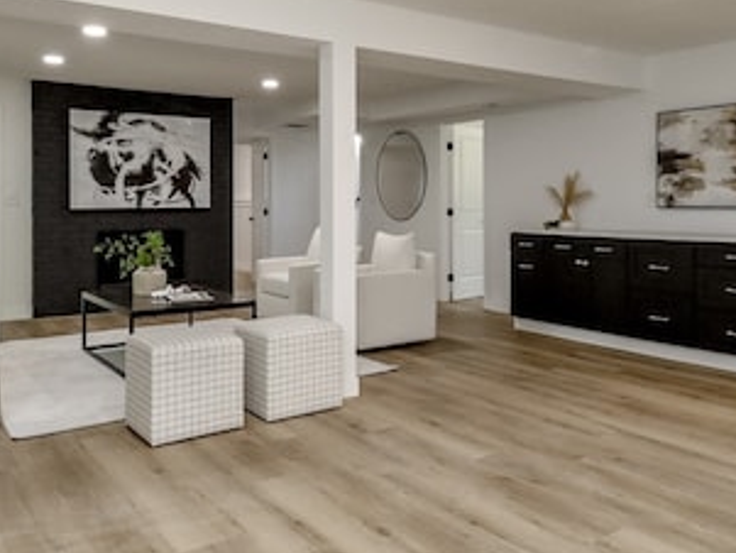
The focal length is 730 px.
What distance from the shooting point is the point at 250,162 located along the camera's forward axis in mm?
11566

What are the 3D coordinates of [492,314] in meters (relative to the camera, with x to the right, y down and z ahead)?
(1.31, 0.38, 7.49)

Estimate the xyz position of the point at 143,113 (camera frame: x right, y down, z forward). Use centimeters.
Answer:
(-235, -174, 796)

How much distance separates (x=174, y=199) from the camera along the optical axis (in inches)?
325

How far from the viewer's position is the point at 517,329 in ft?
21.7

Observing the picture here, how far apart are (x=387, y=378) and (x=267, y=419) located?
3.64ft

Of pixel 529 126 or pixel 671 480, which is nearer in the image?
pixel 671 480

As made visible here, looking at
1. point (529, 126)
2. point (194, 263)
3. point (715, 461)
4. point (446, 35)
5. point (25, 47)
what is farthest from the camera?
point (194, 263)

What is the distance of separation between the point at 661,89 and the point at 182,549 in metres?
5.08

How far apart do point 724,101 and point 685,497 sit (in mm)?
3664

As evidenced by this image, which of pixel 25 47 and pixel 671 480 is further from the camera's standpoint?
pixel 25 47

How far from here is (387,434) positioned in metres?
3.71

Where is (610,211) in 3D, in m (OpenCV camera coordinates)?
(2.17, -0.58, 6.30)

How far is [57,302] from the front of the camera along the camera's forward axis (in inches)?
301

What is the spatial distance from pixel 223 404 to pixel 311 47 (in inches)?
85.4

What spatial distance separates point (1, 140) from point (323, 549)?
20.6ft

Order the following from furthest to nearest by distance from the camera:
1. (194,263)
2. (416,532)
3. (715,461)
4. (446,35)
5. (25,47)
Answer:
(194,263), (25,47), (446,35), (715,461), (416,532)

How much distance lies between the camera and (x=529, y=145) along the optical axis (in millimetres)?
7095

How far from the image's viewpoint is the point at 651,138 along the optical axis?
5.89 metres

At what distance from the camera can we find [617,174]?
6211 millimetres

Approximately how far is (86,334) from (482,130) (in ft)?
15.3

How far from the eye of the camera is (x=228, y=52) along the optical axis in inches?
230

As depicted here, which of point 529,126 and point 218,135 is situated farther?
point 218,135
